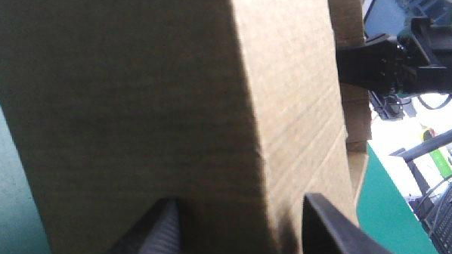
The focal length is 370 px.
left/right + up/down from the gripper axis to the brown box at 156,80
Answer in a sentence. To line the gripper up with the brown box at 156,80 in its own frame, it should move 1.0 in to the left and 1.8 in up.
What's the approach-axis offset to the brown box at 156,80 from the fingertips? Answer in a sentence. Only counting the approach direction, the brown box at 156,80 is forward of the fingertip plane by 0.2 in.
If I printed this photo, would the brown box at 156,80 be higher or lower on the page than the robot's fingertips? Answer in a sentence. In the photo, the brown box at 156,80 appears higher than the robot's fingertips.
